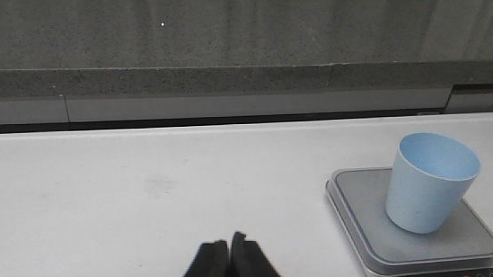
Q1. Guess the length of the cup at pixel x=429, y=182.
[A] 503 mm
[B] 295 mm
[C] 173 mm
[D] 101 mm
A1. D

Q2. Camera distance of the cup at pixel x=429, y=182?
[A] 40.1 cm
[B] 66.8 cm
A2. A

